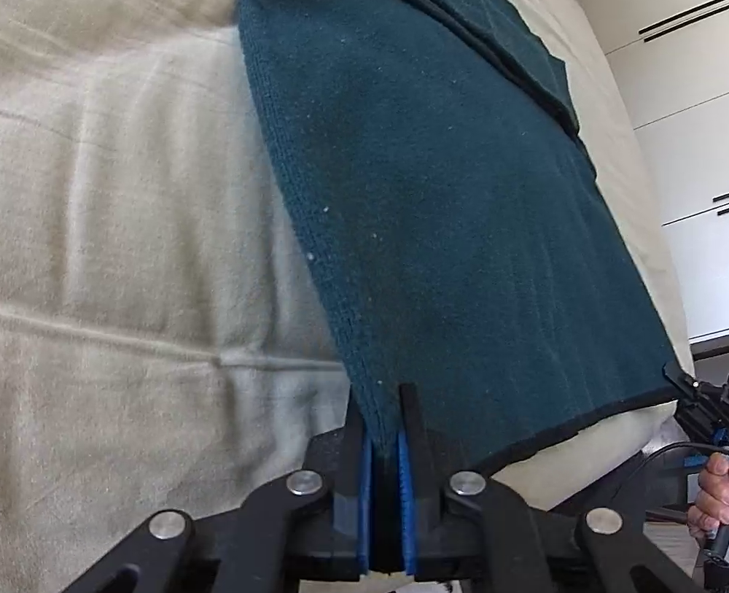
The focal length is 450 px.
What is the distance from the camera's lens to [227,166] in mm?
148

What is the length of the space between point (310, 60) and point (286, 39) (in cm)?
1.7

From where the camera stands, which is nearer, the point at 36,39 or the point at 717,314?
the point at 36,39

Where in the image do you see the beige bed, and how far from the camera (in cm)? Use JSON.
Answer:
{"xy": [12, 154], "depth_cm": 8.8}

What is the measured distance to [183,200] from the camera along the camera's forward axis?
132mm

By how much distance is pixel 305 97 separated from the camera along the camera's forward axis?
0.196 m

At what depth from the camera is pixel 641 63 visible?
1.721 metres

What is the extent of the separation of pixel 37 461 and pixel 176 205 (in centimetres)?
8.5

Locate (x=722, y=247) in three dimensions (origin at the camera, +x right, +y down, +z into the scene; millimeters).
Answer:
(1448, -181, 1388)

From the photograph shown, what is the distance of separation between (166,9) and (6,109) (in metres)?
0.083

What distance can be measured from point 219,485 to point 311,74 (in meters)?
0.186

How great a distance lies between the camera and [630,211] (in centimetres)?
64.1

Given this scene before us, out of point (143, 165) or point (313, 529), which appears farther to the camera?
point (143, 165)

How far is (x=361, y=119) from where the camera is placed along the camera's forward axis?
21.9cm

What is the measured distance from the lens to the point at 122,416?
100 millimetres

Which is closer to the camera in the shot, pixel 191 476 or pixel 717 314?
pixel 191 476

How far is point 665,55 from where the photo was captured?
1.615 metres

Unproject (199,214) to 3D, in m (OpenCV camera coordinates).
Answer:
(-0.053, -0.026, 0.136)

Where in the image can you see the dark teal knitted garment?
[436, 181]
